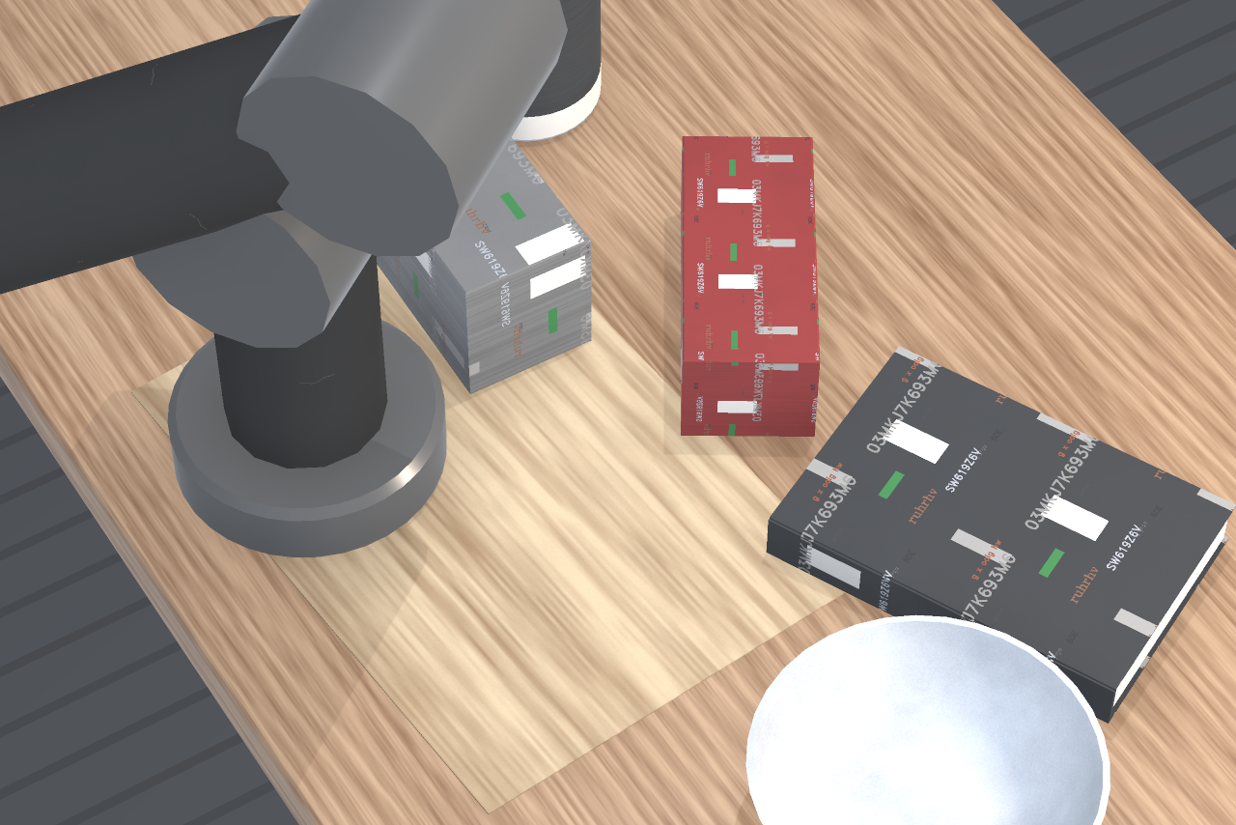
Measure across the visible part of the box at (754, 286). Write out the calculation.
Actual span ≈ 6.2 cm
Endpoints: (681, 286), (817, 286)
Span in the image = 817 − 681 = 136 px
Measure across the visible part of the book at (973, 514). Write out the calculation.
Actual span ≈ 17.4 cm
Endpoints: (827, 441), (1177, 617)
Span in the image = √((1177 − 827)² + (617 − 441)²) = 392 px
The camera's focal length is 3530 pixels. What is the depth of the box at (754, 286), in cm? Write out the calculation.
Distance = focal length × actual span ÷ span in the image = 3530 × 6.2 ÷ 136 = 160.9 cm
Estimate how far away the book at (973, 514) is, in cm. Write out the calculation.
Distance = focal length × actual span ÷ span in the image = 3530 × 17.4 ÷ 392 = 156.7 cm
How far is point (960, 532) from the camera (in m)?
1.560
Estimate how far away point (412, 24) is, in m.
1.348
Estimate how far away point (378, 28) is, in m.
1.346
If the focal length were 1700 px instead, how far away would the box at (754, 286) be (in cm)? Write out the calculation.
Distance = focal length × actual span ÷ span in the image = 1700 × 6.2 ÷ 136 = 77.5 cm
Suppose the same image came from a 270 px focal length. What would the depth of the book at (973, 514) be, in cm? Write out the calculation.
Distance = focal length × actual span ÷ span in the image = 270 × 17.4 ÷ 392 = 12.0 cm
